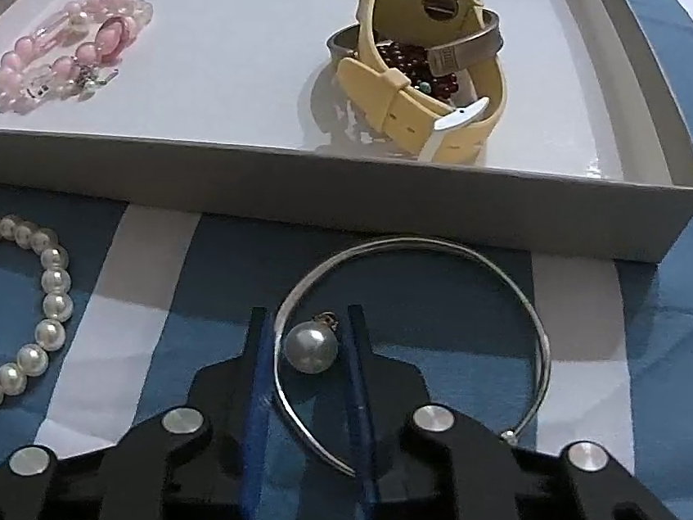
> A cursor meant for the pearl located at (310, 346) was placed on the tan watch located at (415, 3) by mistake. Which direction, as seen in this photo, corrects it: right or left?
Left.
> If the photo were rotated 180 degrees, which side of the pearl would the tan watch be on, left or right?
Left.
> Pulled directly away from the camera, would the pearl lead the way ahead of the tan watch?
No.
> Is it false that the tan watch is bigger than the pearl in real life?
No.
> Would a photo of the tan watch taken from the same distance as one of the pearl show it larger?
Yes.
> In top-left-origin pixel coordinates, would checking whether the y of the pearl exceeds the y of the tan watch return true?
Yes.
